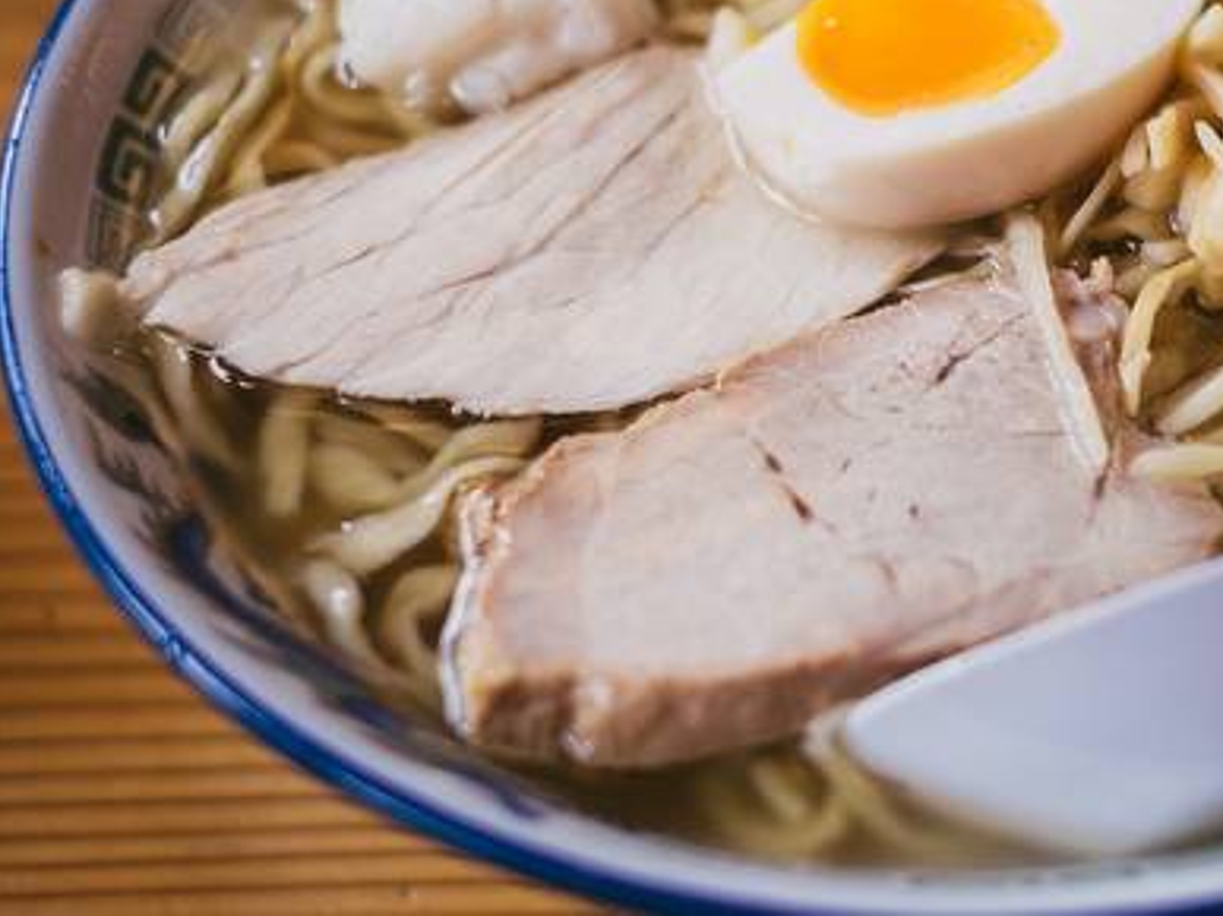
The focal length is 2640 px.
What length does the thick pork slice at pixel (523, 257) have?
91 millimeters

